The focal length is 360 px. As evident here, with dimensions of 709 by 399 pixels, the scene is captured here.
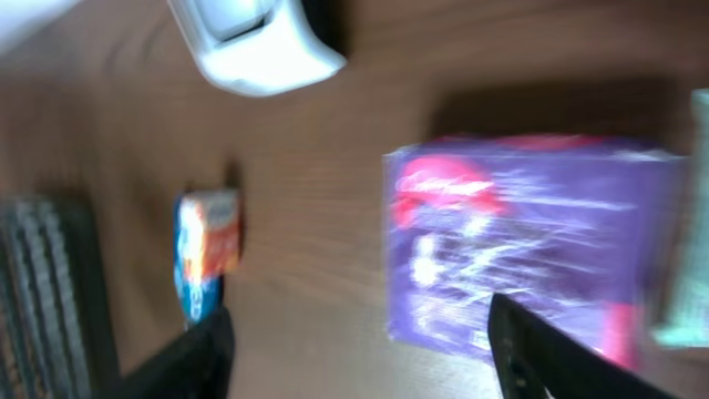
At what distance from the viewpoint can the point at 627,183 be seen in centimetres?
14.5

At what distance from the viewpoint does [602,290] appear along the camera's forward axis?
0.155 meters

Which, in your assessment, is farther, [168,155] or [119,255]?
[119,255]

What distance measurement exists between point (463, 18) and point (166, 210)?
1.221 feet

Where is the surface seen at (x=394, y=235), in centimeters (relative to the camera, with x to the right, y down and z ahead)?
(2.5, 2.2, 20.8)

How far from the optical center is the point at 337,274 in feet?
0.998

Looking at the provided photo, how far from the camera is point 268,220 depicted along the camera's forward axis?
33.6 cm

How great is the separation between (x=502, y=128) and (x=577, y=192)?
7.6 cm

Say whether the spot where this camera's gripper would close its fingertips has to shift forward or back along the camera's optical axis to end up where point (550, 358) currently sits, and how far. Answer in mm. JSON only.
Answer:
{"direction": "back", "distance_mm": 32}

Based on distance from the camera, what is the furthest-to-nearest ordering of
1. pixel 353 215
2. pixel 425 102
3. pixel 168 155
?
1. pixel 168 155
2. pixel 353 215
3. pixel 425 102

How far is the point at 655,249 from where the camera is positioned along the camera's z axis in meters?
0.189

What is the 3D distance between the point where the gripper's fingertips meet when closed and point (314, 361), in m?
0.272

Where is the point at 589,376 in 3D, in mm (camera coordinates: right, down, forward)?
(38, 28, 56)

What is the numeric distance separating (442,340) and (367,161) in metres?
0.134

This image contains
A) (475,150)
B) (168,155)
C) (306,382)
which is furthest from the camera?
(168,155)

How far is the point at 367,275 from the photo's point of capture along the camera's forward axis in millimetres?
289

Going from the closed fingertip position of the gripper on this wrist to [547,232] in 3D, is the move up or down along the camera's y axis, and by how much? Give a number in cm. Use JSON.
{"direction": "up", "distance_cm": 1.9}

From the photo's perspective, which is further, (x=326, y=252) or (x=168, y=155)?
(x=168, y=155)

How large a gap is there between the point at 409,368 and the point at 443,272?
0.130 metres

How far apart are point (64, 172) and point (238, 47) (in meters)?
0.499

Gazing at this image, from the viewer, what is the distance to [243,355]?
39.2 cm

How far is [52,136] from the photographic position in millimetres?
559

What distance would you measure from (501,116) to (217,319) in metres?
0.198

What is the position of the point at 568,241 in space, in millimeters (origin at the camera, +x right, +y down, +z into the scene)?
(97, 19, 159)

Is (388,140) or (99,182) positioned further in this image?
(99,182)

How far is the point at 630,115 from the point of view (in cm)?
18.5

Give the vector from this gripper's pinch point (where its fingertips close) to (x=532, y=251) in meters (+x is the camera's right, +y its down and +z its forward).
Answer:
(0.085, -0.010, 0.073)
